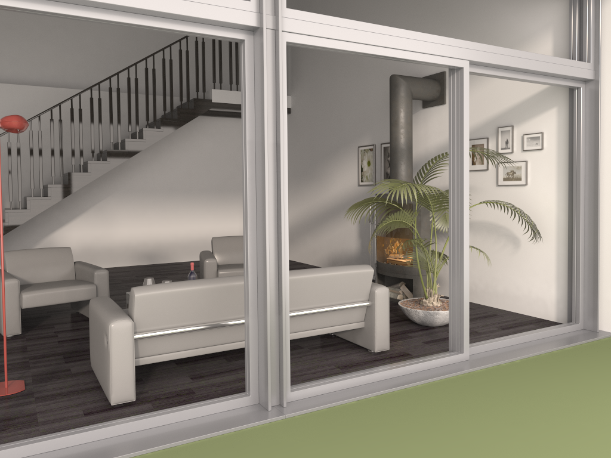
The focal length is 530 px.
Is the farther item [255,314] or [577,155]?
[577,155]

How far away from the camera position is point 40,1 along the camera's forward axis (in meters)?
2.53

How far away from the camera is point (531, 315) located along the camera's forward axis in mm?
5306

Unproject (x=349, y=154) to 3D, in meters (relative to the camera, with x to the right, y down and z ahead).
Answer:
(0.67, -0.82, 8.03)

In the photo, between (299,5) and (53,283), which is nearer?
(53,283)

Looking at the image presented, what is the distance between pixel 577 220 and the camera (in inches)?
185

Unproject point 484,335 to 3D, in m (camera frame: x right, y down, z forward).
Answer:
(1.57, 1.11, 4.64)

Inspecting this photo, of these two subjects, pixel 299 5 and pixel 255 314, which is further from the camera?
pixel 299 5

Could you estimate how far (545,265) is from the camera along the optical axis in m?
5.15

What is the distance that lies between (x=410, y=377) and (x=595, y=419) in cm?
110

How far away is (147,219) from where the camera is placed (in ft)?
30.7

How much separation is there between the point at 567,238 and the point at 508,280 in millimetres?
832

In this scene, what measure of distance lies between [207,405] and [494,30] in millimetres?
4737

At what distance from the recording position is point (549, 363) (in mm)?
3881

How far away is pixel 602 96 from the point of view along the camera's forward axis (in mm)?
4621

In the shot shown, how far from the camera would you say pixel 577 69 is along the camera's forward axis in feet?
14.6

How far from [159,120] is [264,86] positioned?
234 inches

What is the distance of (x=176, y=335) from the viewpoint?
134 inches

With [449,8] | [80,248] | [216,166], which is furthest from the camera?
[216,166]

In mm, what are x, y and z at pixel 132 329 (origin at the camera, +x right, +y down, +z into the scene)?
(-1037, 726, 3173)

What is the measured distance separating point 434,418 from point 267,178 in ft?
5.42

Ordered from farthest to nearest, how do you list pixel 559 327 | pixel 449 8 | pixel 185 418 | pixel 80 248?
1. pixel 80 248
2. pixel 449 8
3. pixel 559 327
4. pixel 185 418

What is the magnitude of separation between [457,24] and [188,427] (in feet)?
17.0
